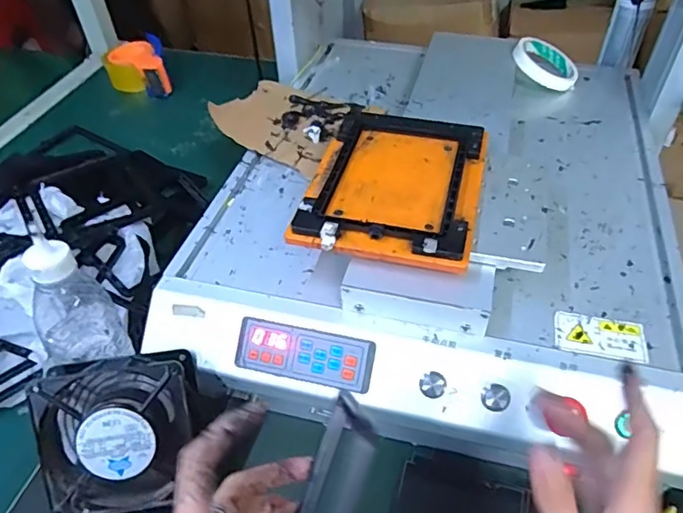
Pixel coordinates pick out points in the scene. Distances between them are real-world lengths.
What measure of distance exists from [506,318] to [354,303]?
0.128 metres

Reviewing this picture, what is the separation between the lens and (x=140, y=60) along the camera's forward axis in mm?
966

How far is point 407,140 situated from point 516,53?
0.924 ft

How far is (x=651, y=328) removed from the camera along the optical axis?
0.422m

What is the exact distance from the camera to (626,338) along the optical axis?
418mm

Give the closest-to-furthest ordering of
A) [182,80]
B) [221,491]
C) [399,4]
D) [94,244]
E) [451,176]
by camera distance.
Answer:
[221,491] < [451,176] < [94,244] < [182,80] < [399,4]

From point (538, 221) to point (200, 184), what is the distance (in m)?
0.468

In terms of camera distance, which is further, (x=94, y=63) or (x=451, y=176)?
(x=94, y=63)

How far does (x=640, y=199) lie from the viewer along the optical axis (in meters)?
0.542

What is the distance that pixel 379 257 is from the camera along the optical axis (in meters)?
0.430

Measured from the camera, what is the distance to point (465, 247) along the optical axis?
425 mm

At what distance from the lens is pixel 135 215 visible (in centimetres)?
65.2

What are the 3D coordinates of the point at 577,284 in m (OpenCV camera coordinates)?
(0.209, 0.025, 0.461)

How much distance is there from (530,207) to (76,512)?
46.2 cm

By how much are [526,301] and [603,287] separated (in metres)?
0.072

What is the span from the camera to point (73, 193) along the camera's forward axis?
67.4cm

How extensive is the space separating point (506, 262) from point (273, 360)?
211 millimetres

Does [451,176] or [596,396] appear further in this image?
[451,176]

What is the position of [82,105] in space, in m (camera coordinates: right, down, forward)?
(-0.462, -0.269, 0.972)

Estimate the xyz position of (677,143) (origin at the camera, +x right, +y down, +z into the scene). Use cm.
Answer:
(113.2, -38.1, 174.9)

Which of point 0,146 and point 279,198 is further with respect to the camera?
point 0,146

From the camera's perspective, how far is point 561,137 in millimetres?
626

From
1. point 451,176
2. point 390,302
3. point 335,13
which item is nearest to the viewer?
point 390,302
